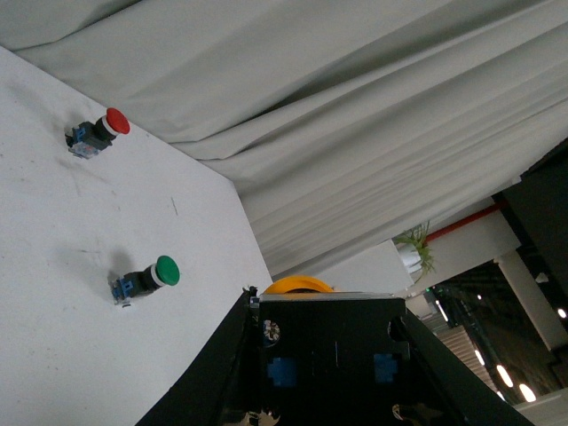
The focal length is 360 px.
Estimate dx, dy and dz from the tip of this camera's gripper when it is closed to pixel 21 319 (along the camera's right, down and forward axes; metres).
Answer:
(-0.240, 0.068, 0.207)

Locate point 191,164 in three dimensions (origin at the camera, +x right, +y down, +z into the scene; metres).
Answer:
(-0.214, -0.123, 0.816)

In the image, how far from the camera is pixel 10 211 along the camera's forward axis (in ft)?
1.131

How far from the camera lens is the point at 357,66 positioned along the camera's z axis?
2.328ft

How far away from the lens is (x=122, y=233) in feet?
1.594

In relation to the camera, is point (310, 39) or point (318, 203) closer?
point (310, 39)

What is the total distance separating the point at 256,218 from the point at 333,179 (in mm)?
269

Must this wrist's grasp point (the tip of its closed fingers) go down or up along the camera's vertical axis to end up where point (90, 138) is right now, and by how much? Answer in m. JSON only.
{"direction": "up", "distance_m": 0.126}

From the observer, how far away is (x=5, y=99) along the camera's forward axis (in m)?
0.402

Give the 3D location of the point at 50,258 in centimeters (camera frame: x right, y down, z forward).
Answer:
(-24.2, 4.2, 36.3)

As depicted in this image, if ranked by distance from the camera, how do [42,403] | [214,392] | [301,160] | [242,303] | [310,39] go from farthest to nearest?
1. [301,160]
2. [310,39]
3. [42,403]
4. [242,303]
5. [214,392]

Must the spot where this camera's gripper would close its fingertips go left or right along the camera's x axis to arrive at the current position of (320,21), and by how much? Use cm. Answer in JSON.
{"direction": "right", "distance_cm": 4.9}

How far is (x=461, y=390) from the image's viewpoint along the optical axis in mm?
65

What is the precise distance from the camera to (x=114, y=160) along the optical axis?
0.545m

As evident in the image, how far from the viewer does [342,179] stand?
1125 mm

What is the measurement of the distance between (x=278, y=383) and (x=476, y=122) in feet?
4.406

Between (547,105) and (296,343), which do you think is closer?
(296,343)

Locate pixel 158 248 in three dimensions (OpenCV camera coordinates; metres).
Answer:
(-0.196, 0.048, 0.549)

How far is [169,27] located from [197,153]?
1.176ft

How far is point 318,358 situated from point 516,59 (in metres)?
1.144

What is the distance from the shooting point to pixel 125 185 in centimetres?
54.3

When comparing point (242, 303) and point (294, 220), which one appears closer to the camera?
point (242, 303)

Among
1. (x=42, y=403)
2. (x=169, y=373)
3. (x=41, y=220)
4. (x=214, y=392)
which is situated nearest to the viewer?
(x=214, y=392)

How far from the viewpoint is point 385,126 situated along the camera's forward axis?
3.290 feet

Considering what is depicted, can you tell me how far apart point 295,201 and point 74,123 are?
2.340ft

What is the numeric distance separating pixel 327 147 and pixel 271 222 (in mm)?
338

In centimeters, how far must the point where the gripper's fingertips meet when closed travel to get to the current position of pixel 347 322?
2.4
